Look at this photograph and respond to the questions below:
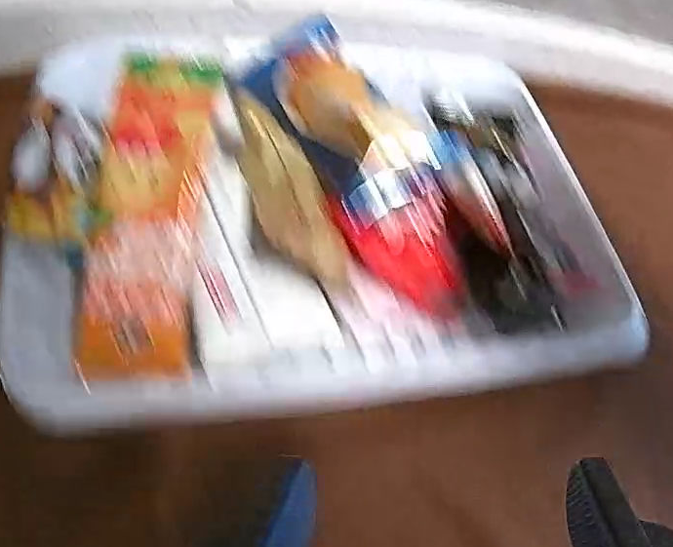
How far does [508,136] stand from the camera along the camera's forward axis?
0.34 metres

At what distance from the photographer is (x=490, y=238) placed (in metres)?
0.27

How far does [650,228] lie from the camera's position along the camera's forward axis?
364mm

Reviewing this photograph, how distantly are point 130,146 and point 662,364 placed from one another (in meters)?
0.30

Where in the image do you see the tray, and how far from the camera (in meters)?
(605, 351), 0.273 meters

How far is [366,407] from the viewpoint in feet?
0.86

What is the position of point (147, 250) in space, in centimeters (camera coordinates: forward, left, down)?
(23.6, 7.6, -1.0)

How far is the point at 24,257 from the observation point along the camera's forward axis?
0.744 feet

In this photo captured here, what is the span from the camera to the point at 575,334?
0.28 metres

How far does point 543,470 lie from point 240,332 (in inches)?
6.00

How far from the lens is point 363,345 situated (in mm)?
253

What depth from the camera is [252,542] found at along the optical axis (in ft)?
0.29

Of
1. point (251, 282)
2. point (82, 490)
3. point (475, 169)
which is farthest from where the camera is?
point (475, 169)

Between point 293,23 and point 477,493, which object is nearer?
point 477,493

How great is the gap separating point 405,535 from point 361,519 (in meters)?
0.02

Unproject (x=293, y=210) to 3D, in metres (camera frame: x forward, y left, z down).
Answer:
(0.247, 0.018, -0.026)

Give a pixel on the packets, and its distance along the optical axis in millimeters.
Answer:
[302,193], 250 millimeters

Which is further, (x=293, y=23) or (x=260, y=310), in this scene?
(x=293, y=23)

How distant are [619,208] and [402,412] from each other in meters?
0.21
